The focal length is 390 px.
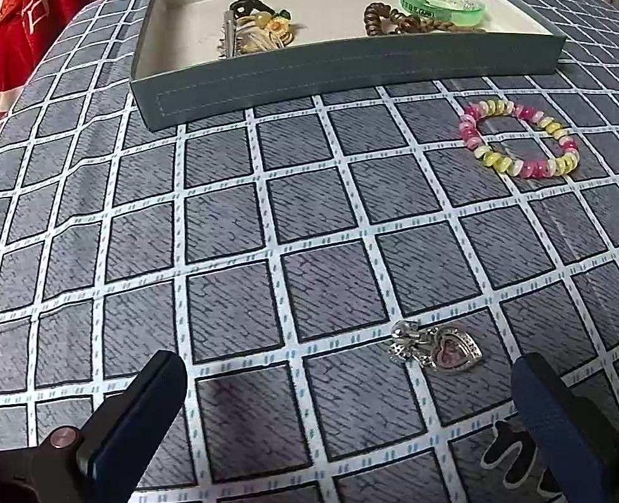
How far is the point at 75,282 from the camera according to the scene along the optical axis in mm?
152

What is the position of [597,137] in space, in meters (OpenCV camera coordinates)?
(0.183, -0.073, 0.193)

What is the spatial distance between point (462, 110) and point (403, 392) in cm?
16.3

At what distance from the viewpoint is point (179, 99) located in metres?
0.190

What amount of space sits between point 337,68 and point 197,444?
193 millimetres

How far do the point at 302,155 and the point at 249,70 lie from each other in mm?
56

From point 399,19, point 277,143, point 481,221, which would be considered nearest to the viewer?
point 481,221

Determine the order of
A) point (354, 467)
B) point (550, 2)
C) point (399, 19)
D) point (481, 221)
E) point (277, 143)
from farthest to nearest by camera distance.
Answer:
1. point (550, 2)
2. point (399, 19)
3. point (277, 143)
4. point (481, 221)
5. point (354, 467)

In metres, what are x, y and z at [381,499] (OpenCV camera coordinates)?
(0.021, 0.079, 0.104)

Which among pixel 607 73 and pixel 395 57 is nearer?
pixel 395 57

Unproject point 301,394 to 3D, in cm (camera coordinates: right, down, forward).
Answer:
(-0.3, 4.8, 12.5)

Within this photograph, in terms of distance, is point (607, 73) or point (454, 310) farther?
point (607, 73)

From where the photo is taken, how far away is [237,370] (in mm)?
131

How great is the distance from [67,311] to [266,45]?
200 mm

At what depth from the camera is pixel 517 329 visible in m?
0.132

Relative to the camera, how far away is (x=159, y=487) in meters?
0.108

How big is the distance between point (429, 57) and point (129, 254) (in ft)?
0.638

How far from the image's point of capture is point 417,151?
185 mm

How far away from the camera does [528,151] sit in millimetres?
183

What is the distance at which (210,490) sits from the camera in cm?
10.8

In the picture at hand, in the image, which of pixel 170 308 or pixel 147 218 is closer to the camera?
pixel 170 308

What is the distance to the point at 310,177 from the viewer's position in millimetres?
178

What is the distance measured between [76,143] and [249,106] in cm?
11.3
